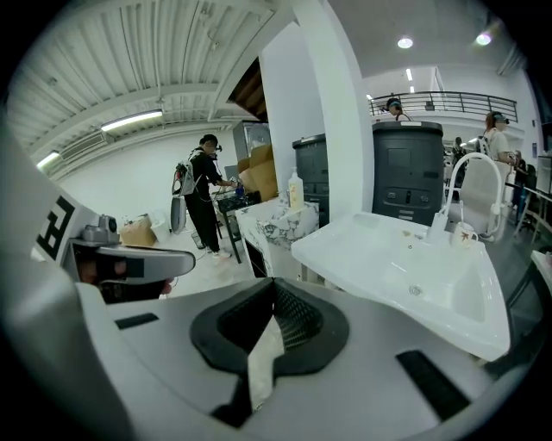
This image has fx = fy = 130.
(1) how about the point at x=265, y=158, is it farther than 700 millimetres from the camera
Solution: Yes.
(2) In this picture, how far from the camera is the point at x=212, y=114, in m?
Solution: 2.325 metres.
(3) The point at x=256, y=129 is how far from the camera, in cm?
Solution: 202.1 centimetres.
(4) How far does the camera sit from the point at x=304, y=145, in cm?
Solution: 115.6 centimetres.
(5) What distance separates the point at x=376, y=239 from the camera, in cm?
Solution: 43.1 centimetres.
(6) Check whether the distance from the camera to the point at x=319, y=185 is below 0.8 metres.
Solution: No.
